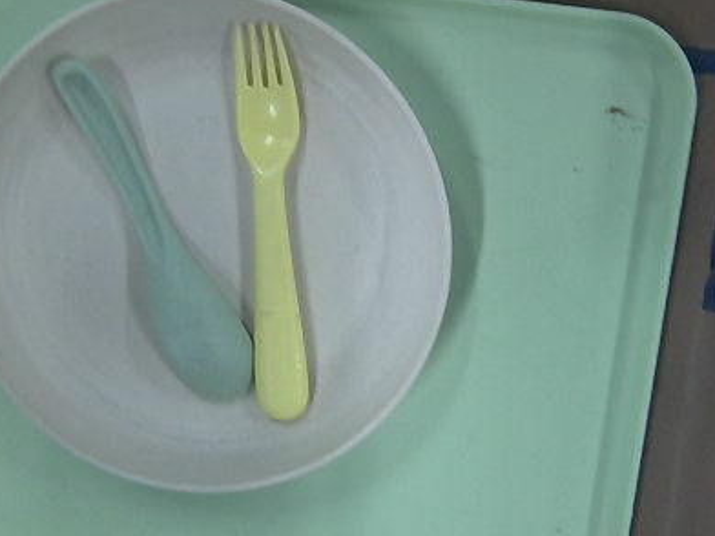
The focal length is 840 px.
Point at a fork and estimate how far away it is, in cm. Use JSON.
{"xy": [263, 77], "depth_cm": 34.2}
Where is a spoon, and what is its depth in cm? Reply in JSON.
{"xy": [199, 332], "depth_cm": 35.7}
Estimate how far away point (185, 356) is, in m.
0.36
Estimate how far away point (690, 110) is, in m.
0.34
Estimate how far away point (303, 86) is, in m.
0.35
